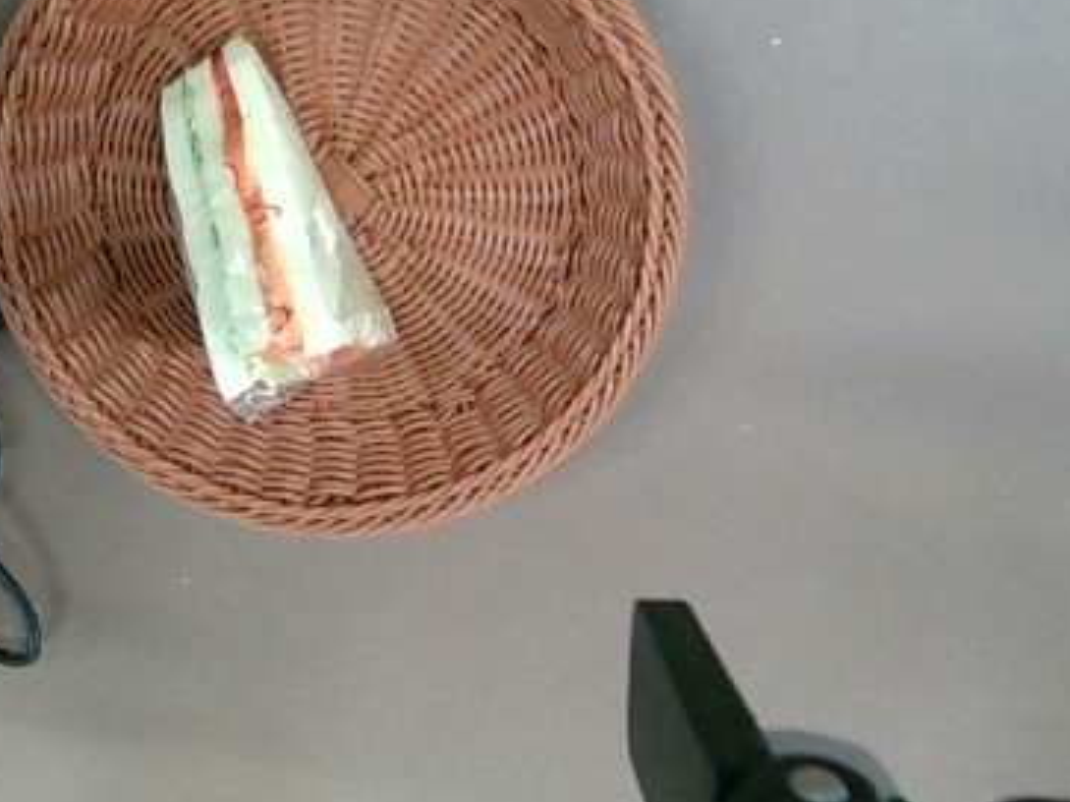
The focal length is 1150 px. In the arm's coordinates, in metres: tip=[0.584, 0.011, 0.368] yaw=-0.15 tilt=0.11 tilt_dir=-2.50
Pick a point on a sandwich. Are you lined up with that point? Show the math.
Sandwich: at (260, 237)
Spot straight below the gripper: (413, 181)
Gap right in the image ≈ -0.054 m
Gap up in the image ≈ -0.007 m
Image right, in the arm's axes = (cos(yaw), sin(yaw)) = (cos(-0.15), sin(-0.15)) = (0.989, -0.149)
Image up, in the arm's axes = (-sin(yaw), cos(yaw)) = (0.149, 0.989)
Move = gap right · image right + gap up · image up = -0.054 · (0.989, -0.149) + (-0.007) · (0.149, 0.989) = (-0.054, 0.001) m
Target = tip + move = (0.584, 0.011) + (-0.054, 0.001) = (0.530, 0.012) m
Length of the move = √((-0.054)² + 0.001²) = 0.054 m
Lined up (within 0.02 m)? 0.054 ≥ 0.02, so no
